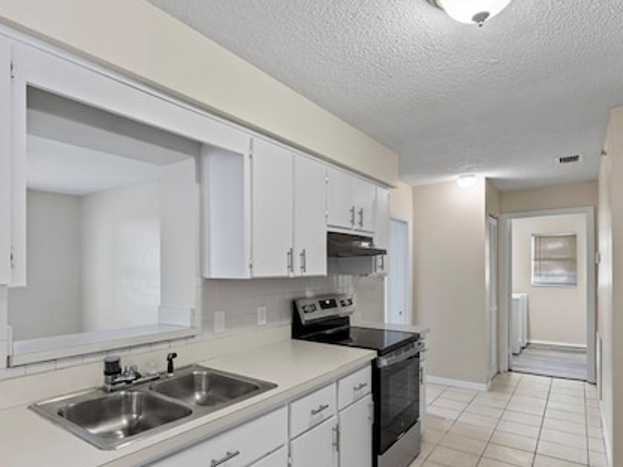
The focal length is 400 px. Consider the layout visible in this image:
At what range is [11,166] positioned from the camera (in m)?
1.14

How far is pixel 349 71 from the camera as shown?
7.80 feet

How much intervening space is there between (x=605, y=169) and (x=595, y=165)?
3.75 ft

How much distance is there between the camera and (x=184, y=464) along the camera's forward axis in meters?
1.24

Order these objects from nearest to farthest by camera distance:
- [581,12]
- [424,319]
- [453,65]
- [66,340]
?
[66,340]
[581,12]
[453,65]
[424,319]

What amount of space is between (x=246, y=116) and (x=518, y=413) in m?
3.98

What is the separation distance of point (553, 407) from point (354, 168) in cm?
339

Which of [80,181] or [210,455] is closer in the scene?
[210,455]

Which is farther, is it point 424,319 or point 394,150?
point 424,319

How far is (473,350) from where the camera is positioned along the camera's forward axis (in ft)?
16.3

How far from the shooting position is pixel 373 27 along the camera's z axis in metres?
1.98

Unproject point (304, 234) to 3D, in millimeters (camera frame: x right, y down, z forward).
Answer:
(-62, 11, 2646)

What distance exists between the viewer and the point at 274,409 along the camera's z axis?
169cm

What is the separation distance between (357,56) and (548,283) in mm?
7119

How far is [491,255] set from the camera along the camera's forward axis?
559 cm

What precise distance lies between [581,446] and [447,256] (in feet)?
7.58

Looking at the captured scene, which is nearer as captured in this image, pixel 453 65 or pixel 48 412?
pixel 48 412

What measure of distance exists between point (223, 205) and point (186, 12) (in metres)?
0.93

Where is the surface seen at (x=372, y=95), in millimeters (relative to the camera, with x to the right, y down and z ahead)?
(356, -867, 2724)

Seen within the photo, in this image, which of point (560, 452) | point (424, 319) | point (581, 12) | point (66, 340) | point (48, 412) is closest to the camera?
point (48, 412)

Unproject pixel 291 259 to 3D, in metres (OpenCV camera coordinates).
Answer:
(-0.14, 0.17, 2.50)

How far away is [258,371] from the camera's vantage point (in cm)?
199

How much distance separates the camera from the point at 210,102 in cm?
192
